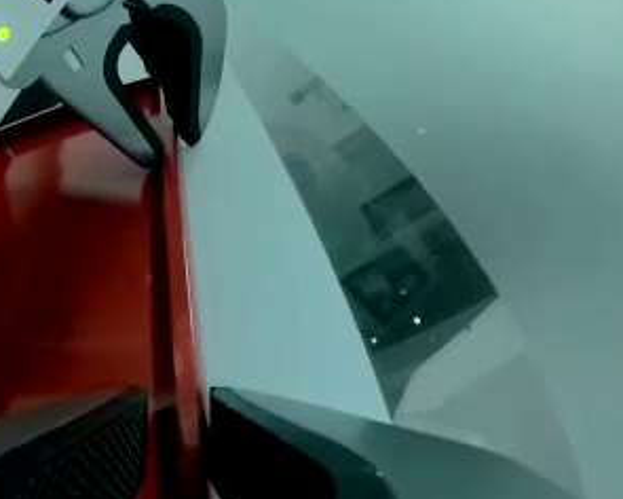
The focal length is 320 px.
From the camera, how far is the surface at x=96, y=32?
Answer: The depth is 93 mm.
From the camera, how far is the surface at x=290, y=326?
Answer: The depth is 129 mm.
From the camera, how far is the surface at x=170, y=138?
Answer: The depth is 169 mm.
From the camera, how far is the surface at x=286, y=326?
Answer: The depth is 129 mm.
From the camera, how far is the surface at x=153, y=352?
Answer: The depth is 112 mm.
